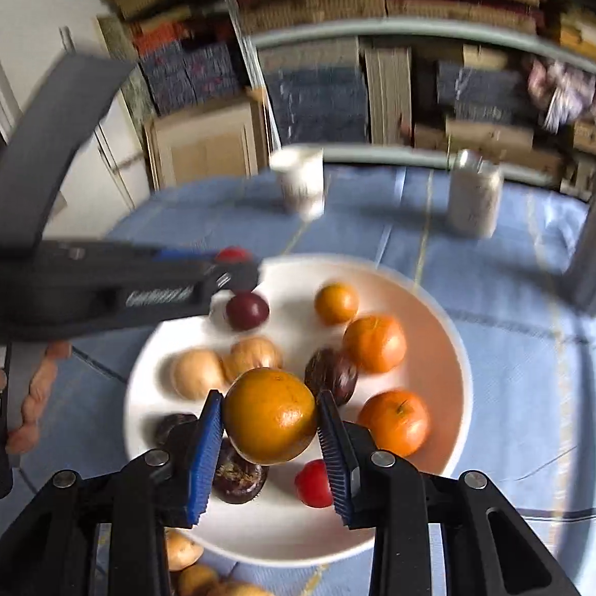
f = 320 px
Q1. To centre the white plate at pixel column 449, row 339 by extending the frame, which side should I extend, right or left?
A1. right

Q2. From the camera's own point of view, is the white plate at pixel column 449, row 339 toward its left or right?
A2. right

